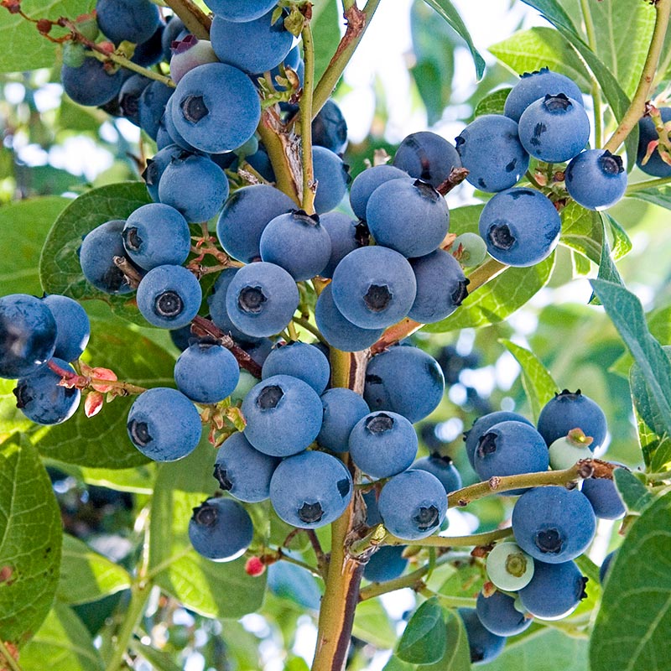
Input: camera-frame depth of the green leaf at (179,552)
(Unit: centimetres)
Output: 32.4 cm
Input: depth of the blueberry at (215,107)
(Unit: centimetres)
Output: 24.3 cm
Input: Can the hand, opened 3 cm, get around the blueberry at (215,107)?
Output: yes
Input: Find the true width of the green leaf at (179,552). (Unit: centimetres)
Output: 2.5 cm
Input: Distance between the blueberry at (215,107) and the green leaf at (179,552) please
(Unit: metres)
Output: 0.121 m
